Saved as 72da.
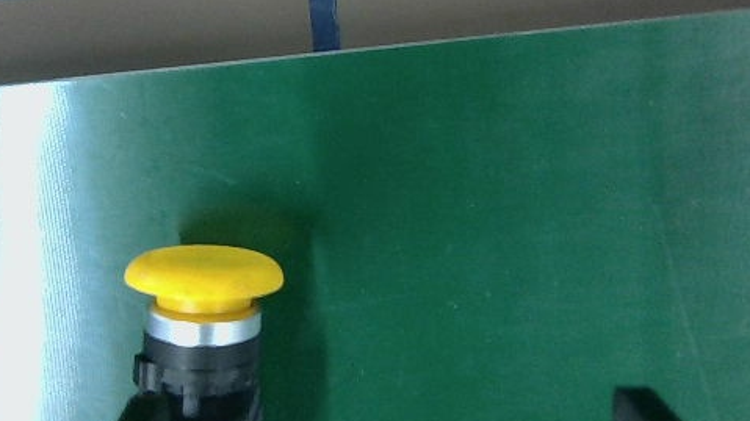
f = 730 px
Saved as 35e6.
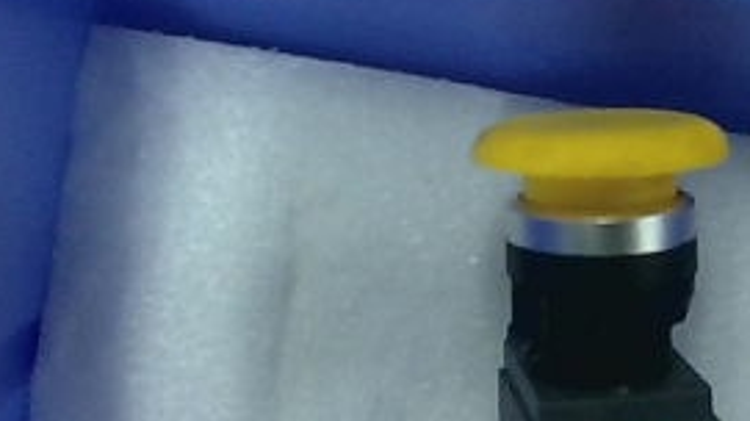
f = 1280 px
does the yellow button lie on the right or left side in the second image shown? Right.
